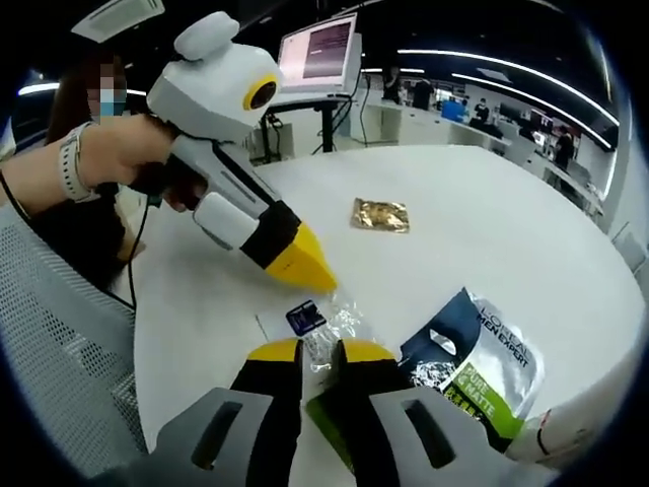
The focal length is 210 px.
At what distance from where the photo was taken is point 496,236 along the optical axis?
0.21 m

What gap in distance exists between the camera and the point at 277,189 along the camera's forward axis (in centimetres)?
30.2

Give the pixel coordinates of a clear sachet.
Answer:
(330, 323)

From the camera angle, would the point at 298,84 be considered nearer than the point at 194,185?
No

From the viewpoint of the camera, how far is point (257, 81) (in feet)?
0.31

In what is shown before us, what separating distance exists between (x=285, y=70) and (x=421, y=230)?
67.8 centimetres

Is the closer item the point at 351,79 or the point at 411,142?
the point at 351,79

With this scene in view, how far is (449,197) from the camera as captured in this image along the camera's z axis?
0.936ft

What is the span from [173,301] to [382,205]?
251 mm

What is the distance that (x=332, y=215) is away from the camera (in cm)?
24.2

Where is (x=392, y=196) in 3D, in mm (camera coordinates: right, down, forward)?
(99, -66, 279)

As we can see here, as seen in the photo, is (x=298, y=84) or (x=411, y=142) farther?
(x=411, y=142)

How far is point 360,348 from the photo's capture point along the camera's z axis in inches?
3.71

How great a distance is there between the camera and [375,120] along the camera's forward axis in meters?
3.02

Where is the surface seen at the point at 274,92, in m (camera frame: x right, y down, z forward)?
(-0.031, -0.101, 0.115)

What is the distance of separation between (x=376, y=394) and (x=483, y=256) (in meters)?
0.20

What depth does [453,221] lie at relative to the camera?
233 mm

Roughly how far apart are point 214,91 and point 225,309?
14.5 centimetres
